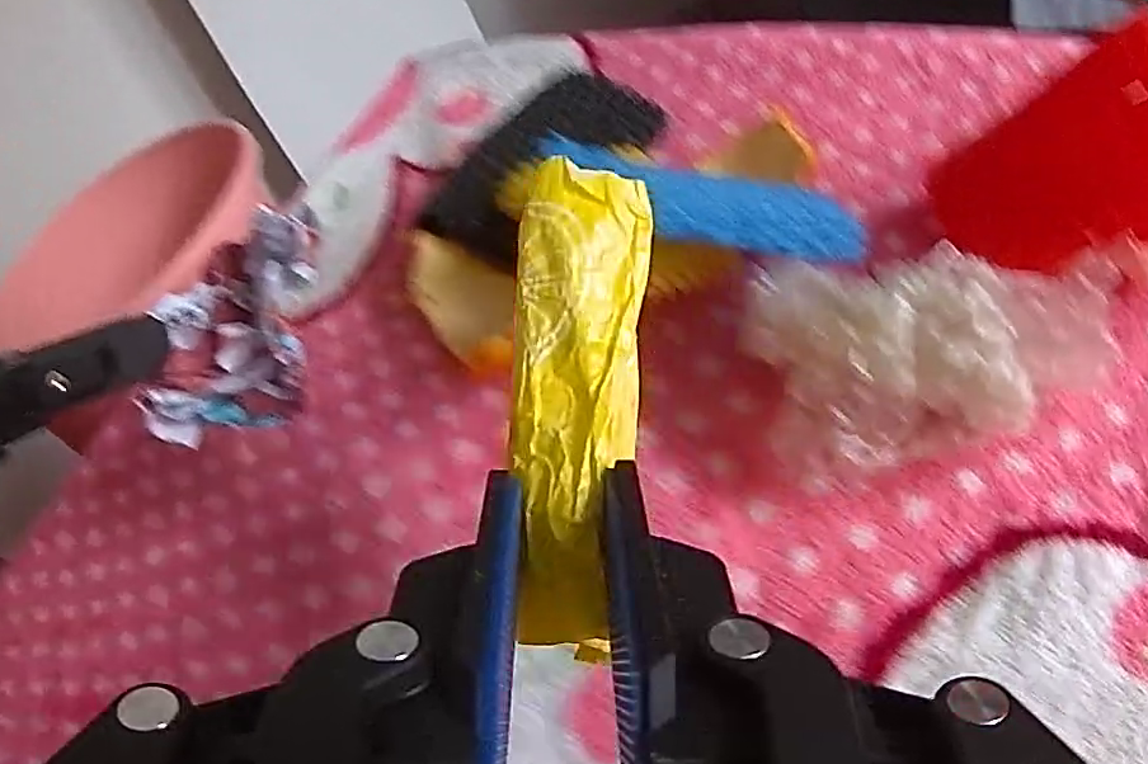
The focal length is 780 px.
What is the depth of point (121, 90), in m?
0.81
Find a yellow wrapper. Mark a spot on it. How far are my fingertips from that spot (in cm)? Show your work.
Where the fingertips would meet: at (565, 505), depth: about 12.9 cm
Yellow wrapper: at (586, 229), depth: about 14.5 cm
Forward = object depth - fingertip depth = 14.5 - 12.9 = 1.6 cm
Right of the fingertips: about 0.4 cm
Down from the fingertips: about -4.8 cm
Total distance = sqrt(forward^2 + right^2 + down^2) = sqrt(1.6^2 + 0.4^2 + (-4.8)^2) = 5.1 cm
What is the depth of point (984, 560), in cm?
16.3
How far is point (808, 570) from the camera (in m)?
0.18
